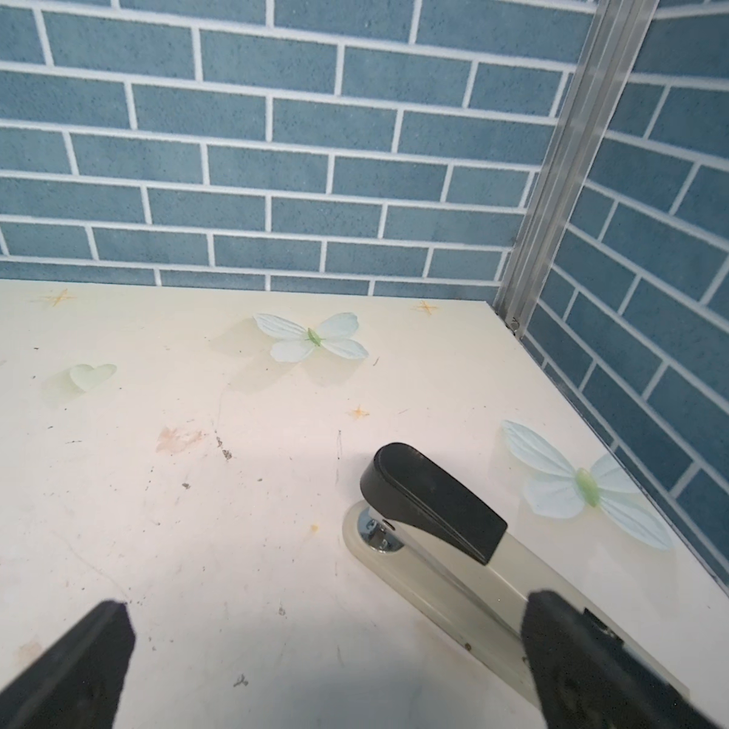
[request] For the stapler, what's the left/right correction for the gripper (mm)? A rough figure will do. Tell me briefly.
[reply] Estimate: 51 millimeters to the right.
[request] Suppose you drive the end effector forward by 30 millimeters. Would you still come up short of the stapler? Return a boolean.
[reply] True
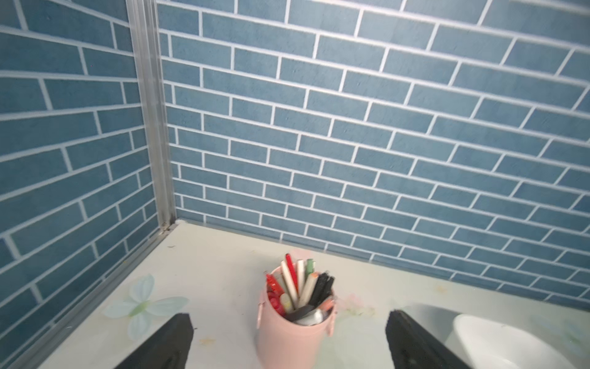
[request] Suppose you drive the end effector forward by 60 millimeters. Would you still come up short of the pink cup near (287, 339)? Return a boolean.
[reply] True
